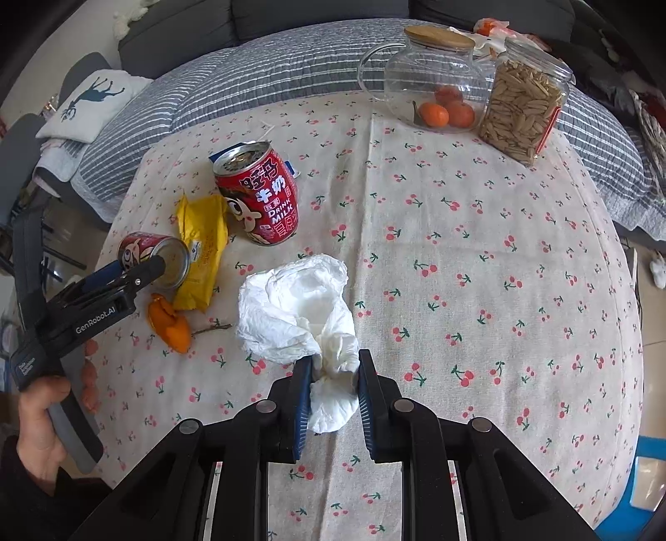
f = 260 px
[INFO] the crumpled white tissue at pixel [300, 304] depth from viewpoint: 4.6 inches
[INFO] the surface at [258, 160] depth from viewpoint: 6.1 inches
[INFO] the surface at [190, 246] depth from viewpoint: 9.1 inches
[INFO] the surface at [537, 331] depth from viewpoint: 6.3 inches
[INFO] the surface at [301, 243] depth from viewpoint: 8.8 inches
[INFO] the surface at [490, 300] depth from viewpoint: 6.9 inches
